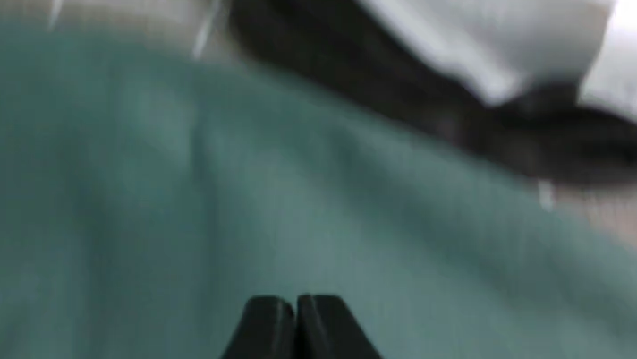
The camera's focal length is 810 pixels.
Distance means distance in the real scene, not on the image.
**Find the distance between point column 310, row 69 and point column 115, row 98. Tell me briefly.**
0.056 meters

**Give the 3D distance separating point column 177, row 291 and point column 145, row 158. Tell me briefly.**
Approximately 0.038 meters.

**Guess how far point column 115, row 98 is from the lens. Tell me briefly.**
Looks like 0.223 meters.

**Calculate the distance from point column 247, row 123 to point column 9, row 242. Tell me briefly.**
About 0.072 meters.

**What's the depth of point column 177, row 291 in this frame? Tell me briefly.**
I'd estimate 0.203 meters.

